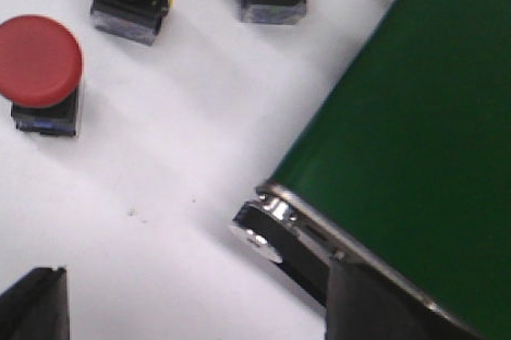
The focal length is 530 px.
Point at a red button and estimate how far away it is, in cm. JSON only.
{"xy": [34, 60], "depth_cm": 21.3}
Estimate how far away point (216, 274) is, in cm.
28.7
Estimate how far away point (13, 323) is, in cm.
8.9
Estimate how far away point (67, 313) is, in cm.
12.0
